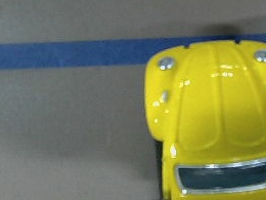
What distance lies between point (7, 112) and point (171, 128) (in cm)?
7.6

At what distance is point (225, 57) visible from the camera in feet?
0.520

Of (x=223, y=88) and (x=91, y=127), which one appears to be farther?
(x=91, y=127)

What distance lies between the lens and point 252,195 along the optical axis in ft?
0.487

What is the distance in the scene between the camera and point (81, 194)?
20.6cm

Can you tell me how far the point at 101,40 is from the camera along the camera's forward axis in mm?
188

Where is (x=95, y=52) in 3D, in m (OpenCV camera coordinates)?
(-0.015, -0.019, 0.190)

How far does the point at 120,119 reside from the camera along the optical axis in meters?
0.195

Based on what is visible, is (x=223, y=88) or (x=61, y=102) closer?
(x=223, y=88)

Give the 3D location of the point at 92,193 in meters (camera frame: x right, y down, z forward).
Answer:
(-0.016, 0.038, 0.205)

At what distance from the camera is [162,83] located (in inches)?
6.42

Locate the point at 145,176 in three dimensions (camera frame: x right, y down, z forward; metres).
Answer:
(0.006, 0.031, 0.200)

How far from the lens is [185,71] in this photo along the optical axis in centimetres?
16.0

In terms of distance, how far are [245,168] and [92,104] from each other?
0.071 m

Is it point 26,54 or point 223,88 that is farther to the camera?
point 26,54

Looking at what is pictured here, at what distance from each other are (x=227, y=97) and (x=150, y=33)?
0.046 metres

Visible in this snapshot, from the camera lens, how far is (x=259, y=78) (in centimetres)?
15.6

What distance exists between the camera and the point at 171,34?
7.22 inches

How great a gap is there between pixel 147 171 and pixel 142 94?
33mm

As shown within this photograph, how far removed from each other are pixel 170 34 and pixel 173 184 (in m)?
0.061

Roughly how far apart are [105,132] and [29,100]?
0.108ft
